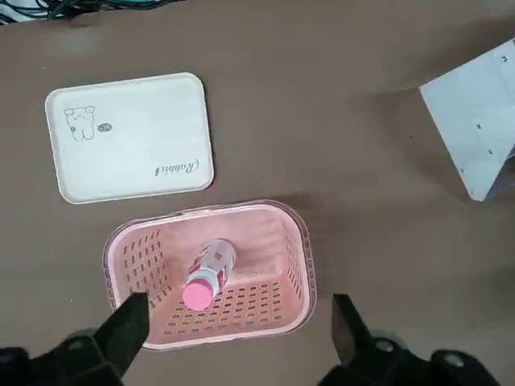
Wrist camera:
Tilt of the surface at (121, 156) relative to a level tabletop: 0°
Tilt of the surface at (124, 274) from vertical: 4°
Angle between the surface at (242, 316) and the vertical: 4°
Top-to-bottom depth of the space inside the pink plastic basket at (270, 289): 17.1 cm
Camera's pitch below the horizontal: 85°
